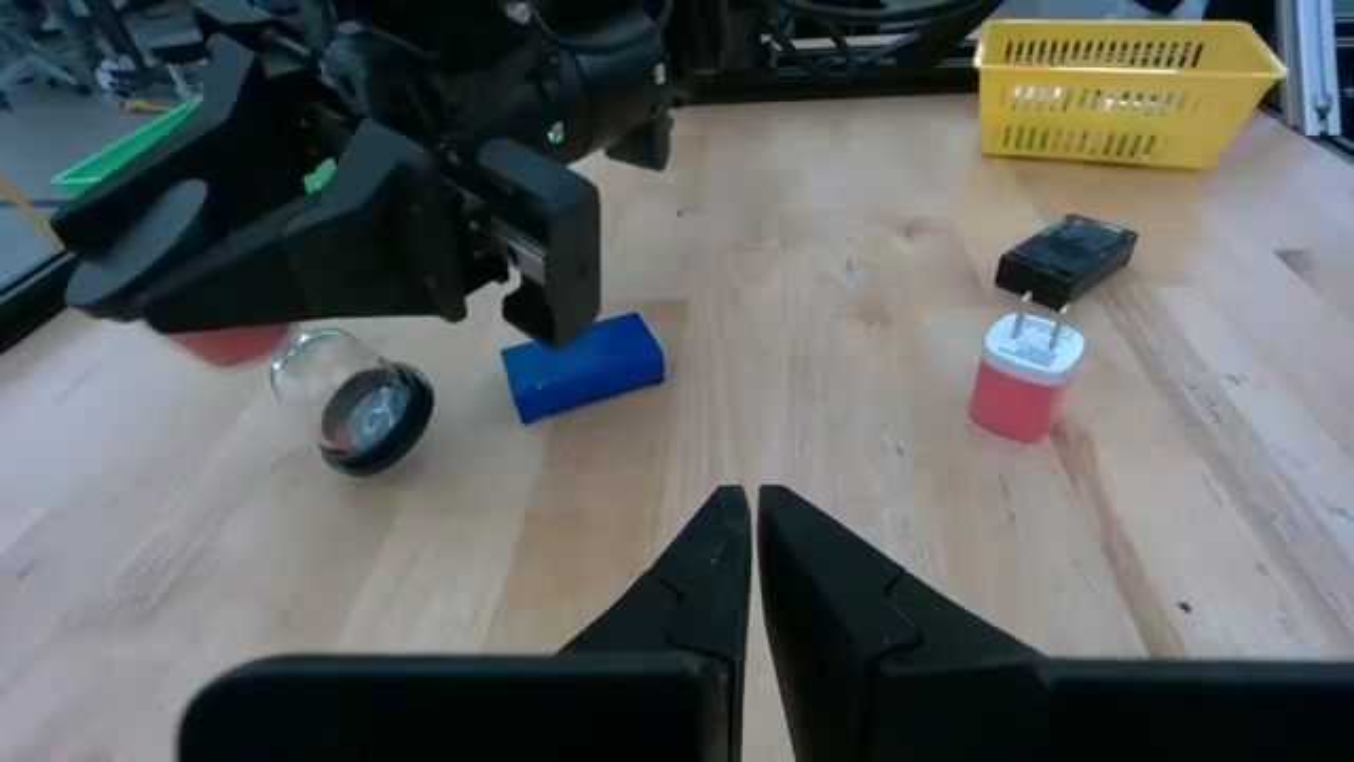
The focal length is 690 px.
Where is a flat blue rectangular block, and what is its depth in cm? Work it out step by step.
Position in the image: (582, 365)
Endpoints: (508, 388), (660, 342)
Size in pixels = √((660 - 508)² + (388 - 342)²) = 159 px
Real size ≈ 6.3 cm
Distance from the camera = focal length × real size / size in pixels = 690 × 6.3 / 159 = 27.3 cm
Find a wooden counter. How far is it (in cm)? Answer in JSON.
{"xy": [849, 382], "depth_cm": 28.0}
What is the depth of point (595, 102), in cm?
25.0
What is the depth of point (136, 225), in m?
0.19
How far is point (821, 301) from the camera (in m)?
0.32
